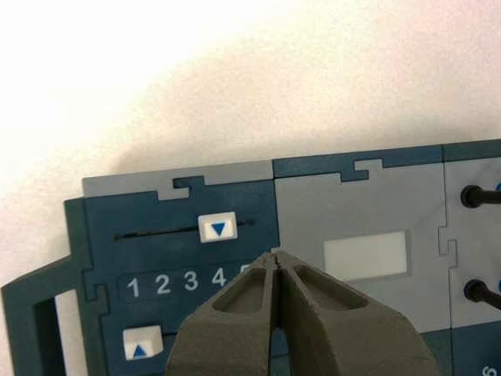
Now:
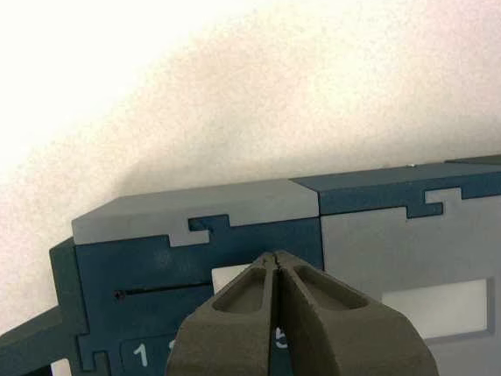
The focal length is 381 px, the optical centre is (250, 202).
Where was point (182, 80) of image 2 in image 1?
[169, 82]
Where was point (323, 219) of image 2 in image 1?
[276, 181]
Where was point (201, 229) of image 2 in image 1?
[182, 186]
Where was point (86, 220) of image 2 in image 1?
[93, 178]
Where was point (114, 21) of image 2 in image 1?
[114, 33]
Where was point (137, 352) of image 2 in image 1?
[131, 285]
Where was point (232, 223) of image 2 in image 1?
[206, 183]
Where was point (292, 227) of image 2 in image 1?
[253, 187]
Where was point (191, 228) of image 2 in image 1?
[175, 186]
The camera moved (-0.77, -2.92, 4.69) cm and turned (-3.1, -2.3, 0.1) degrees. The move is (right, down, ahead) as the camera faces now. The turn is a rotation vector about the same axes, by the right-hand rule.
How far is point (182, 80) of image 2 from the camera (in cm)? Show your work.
Same point in image 1: (169, 82)
Lens distortion: small
Corrected for the turn = (169, 82) rotated by (3.1, 2.3, -0.1) degrees = (183, 60)
Shift in y = 60 - 80 = -20 px
Pixels from centre = 60 - 202 = -142 px
Depth = (focal length × move down - pixels from centre × move ahead) / shift = (381 × (-2.92) - (-142) × 4.69) / (-20) = (-1112.52 - (-665.98)) / (-20) = -446.54 / (-20) = 22.3 cm
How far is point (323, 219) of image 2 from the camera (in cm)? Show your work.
Same point in image 1: (276, 181)
Lens distortion: small
Corrected for the turn = (276, 181) rotated by (3.1, 2.3, -0.1) degrees = (292, 160)
Shift in y = 160 - 219 = -59 px
Pixels from centre = 160 - 202 = -42 px
Depth = (focal length × move down - pixels from centre × move ahead) / shift = (381 × (-2.92) - (-42) × 4.69) / (-59) = (-1112.52 - (-196.98)) / (-59) = -915.54 / (-59) = 15.5 cm
